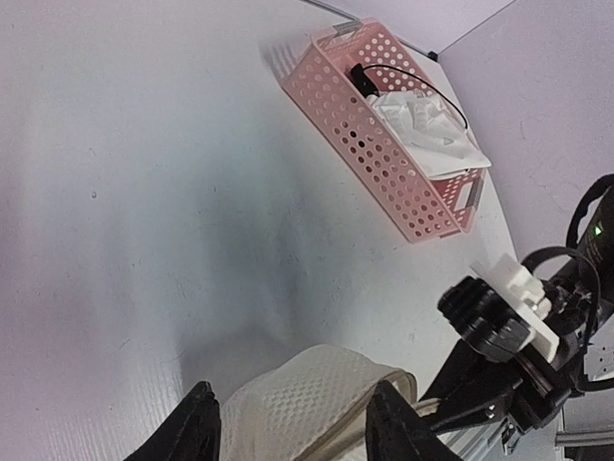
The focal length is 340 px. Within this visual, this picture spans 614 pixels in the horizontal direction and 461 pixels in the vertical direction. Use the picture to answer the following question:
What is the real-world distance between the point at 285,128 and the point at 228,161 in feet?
0.300

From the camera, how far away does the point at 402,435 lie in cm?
6.6

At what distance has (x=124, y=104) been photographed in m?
0.271

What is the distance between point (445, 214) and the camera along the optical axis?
0.376 meters

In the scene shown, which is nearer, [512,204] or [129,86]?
[129,86]

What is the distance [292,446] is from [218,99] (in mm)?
321

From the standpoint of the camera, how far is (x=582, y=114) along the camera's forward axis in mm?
547

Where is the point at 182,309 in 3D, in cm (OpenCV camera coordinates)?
(-9.7, 6.2, 25.3)

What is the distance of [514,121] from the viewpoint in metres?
0.684

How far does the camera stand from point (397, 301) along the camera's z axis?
39.4 cm

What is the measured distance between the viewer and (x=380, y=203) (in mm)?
427

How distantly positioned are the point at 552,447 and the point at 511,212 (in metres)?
0.588

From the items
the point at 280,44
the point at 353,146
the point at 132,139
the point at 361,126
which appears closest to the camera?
the point at 132,139

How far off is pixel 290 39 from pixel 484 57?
0.579 meters

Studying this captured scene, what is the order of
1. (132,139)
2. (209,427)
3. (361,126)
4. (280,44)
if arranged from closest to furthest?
(209,427) < (132,139) < (361,126) < (280,44)

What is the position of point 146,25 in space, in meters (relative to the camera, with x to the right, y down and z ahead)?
(-0.180, -0.231, 0.309)

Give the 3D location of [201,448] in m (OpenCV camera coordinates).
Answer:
(-0.028, 0.059, 0.076)

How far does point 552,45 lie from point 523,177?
332 millimetres

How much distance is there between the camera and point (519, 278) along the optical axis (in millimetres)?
130

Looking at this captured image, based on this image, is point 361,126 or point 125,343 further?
point 361,126

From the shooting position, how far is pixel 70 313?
201mm

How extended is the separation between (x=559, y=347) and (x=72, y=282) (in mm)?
338

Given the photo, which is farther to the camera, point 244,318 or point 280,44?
point 280,44
